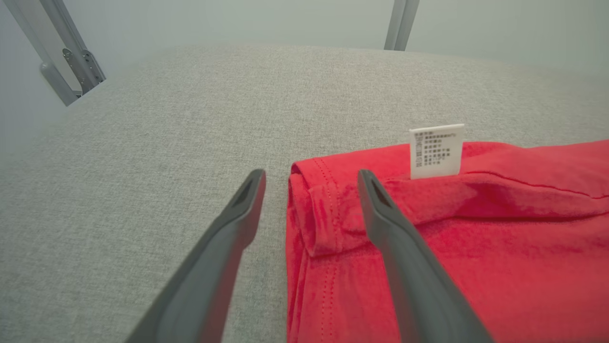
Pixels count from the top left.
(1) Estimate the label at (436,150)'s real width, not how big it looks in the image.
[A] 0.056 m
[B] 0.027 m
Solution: B
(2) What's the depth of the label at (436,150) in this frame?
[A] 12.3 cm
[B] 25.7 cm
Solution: A
